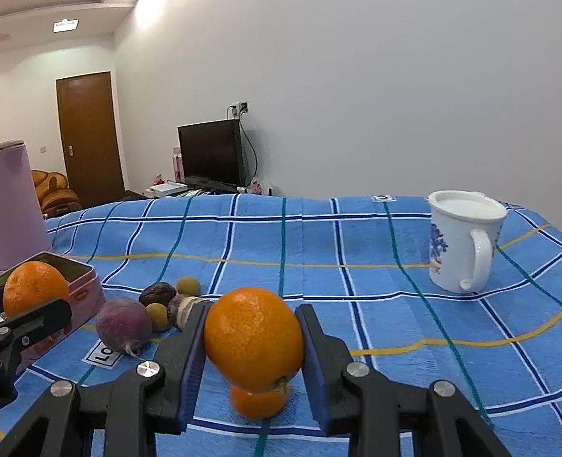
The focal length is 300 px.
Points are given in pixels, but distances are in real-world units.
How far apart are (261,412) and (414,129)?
1277 mm

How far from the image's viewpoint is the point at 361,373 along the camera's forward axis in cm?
7.2

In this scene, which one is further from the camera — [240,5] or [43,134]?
[43,134]

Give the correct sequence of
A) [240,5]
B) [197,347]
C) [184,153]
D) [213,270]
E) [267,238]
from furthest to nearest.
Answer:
1. [184,153]
2. [240,5]
3. [267,238]
4. [213,270]
5. [197,347]

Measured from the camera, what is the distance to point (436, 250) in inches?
11.92

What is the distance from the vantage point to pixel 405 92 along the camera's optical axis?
44.19 inches

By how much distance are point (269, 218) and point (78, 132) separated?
4.37 meters

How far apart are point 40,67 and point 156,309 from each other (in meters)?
4.70

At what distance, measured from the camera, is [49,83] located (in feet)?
9.42

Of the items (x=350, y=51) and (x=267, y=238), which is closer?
(x=267, y=238)

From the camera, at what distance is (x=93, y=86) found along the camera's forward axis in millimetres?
3381

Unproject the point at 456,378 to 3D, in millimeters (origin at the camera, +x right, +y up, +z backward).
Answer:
(133, -108, -171)

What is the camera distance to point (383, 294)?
29.6 centimetres

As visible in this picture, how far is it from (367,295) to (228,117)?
191.9 centimetres

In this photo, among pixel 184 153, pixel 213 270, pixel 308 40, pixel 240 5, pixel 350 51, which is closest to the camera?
pixel 213 270

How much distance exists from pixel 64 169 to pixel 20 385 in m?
4.41

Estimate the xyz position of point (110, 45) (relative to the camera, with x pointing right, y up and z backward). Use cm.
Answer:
(-252.0, 285.7, -335.7)

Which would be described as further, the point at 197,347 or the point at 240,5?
the point at 240,5

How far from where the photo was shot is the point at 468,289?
259mm

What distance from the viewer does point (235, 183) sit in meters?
1.94

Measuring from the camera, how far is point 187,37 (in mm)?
2057

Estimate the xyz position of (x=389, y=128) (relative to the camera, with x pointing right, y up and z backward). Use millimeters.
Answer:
(501, 450, -1236)

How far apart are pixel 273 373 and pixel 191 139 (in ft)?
7.53
